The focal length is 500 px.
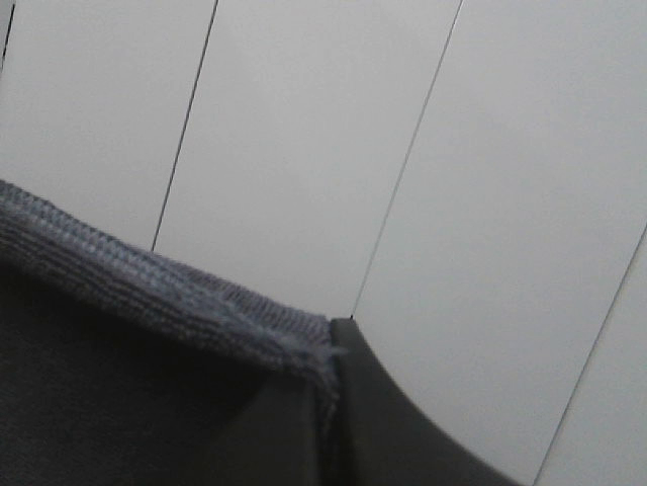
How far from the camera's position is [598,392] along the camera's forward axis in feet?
1.75

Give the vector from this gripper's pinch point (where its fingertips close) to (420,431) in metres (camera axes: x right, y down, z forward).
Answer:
(0.014, -0.002, -0.047)

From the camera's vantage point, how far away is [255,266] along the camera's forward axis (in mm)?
612

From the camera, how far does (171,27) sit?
593 mm

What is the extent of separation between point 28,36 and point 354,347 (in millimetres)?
703

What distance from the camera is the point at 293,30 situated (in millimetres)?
557

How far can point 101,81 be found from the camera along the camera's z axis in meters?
0.63

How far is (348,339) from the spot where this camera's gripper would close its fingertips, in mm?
16

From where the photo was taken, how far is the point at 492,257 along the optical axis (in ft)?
1.76

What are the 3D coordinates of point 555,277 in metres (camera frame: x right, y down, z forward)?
(0.239, 0.054, 0.526)

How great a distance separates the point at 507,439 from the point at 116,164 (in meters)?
0.56

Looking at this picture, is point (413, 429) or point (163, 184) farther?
point (163, 184)

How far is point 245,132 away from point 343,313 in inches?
9.47

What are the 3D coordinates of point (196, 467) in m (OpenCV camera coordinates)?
(-0.016, 0.030, 0.063)

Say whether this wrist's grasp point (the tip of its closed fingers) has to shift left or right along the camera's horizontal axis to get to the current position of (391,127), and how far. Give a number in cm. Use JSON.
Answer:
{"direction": "right", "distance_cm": 7.3}

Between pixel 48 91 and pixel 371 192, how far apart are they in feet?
1.41

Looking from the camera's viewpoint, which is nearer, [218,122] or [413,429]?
[413,429]

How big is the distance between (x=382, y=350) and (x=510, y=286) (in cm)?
15.9

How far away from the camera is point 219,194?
1.996ft

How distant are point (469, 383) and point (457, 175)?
0.755ft

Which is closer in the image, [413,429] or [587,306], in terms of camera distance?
[413,429]

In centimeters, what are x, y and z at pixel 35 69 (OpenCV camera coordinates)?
(-36.2, -19.6, 64.3)

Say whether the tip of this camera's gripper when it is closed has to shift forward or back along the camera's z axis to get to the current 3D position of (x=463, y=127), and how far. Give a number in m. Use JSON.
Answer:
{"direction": "forward", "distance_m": 0.405}

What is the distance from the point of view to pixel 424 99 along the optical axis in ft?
1.75

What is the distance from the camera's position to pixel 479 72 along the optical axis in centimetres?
51.3
